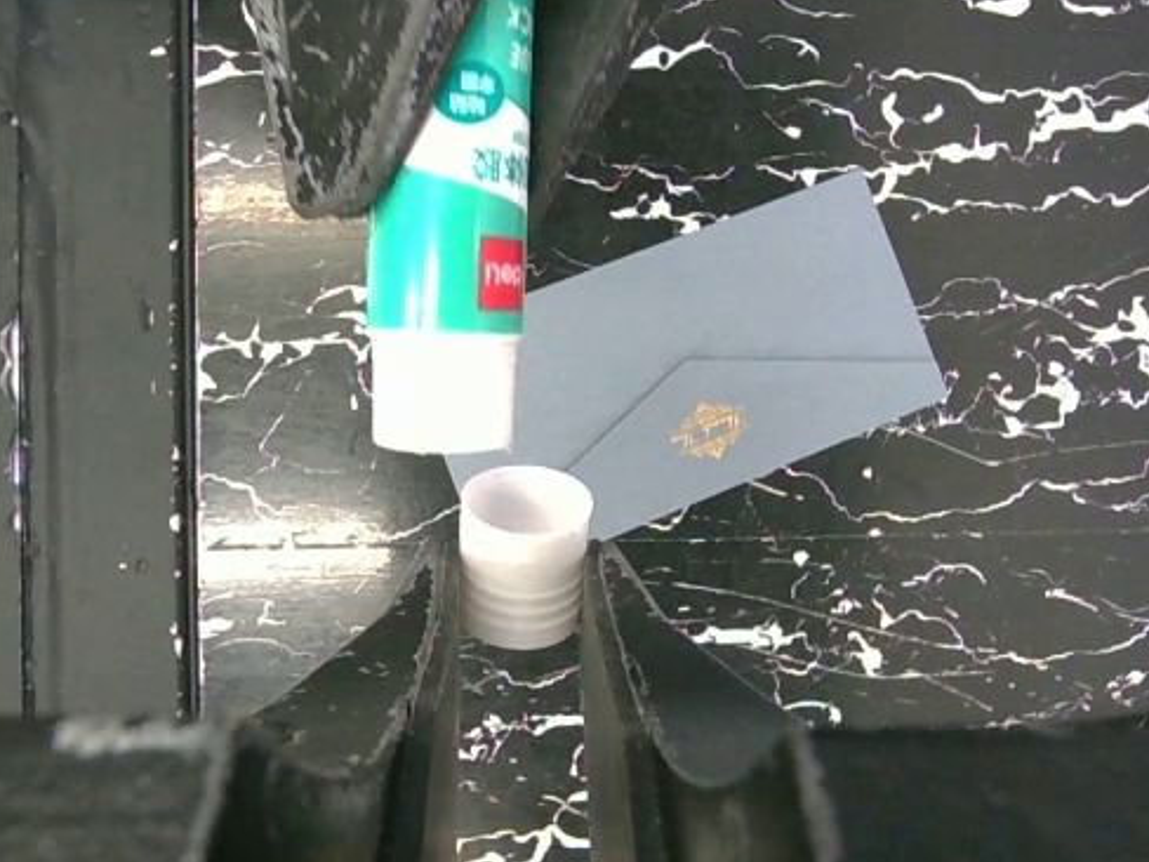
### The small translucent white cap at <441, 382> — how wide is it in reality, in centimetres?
That'd be about 1.7 centimetres.

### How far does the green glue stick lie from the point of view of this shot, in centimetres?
About 10.5 centimetres from the camera.

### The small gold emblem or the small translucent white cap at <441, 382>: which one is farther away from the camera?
The small gold emblem, it's more distant.

